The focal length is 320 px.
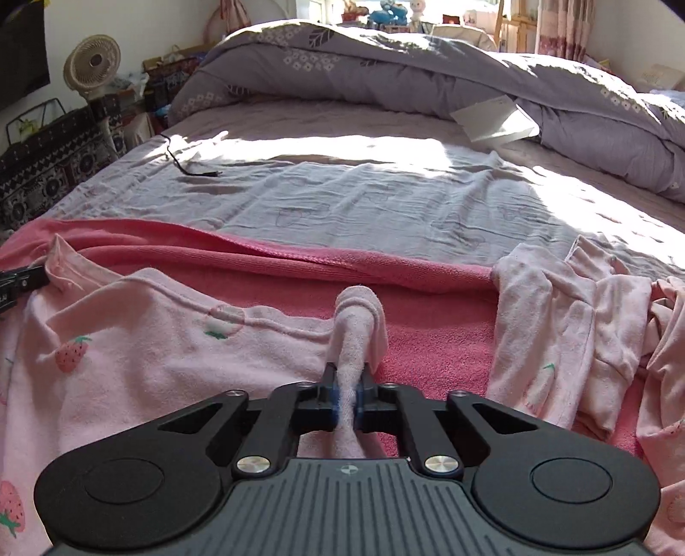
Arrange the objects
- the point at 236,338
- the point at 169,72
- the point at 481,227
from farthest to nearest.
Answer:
the point at 169,72
the point at 481,227
the point at 236,338

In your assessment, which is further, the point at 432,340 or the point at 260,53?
the point at 260,53

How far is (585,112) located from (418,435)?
30.01 inches

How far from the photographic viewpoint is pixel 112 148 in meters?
1.054

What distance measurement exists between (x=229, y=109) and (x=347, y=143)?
1.477ft

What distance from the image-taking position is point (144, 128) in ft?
4.005

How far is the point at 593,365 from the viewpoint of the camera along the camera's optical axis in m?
0.160

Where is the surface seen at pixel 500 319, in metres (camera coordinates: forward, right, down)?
(0.176, 0.090, 0.015)

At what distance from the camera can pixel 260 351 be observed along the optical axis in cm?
15.8

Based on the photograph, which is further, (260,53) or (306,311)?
(260,53)

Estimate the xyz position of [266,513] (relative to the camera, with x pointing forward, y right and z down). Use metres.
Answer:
(0.042, -0.013, 0.036)

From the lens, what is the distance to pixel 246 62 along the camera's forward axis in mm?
637

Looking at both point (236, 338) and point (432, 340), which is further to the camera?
point (432, 340)

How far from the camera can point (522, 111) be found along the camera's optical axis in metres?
0.462

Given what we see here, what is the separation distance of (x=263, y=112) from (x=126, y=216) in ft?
1.459

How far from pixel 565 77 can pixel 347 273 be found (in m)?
0.716

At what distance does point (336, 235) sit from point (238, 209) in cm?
11.9

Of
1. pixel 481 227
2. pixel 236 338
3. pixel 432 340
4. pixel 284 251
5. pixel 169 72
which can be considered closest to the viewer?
pixel 236 338

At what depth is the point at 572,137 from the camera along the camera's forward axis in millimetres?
485

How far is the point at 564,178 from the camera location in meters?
0.421

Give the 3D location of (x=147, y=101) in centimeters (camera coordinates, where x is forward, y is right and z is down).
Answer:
(119.9, -106.1, -101.7)

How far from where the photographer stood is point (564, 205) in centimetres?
35.3

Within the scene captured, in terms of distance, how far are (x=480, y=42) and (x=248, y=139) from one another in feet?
4.159
